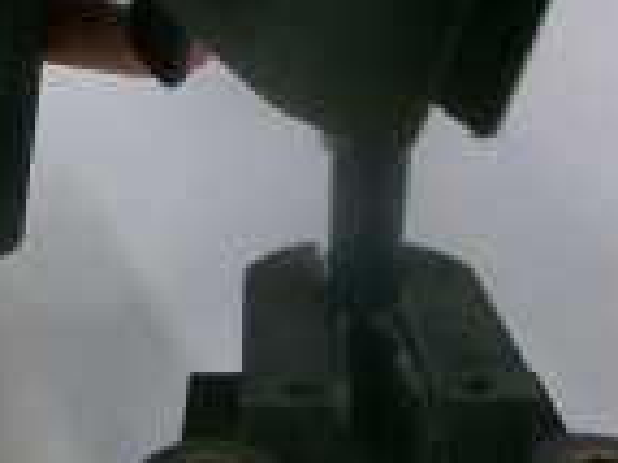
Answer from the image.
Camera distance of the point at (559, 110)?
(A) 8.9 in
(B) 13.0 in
(B)
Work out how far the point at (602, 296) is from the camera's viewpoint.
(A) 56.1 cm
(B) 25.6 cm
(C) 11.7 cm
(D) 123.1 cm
(B)
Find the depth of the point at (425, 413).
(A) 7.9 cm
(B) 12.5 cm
(A)
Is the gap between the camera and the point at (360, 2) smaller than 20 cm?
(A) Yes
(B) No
(A)
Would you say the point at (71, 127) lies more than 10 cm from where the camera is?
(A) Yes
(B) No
(A)
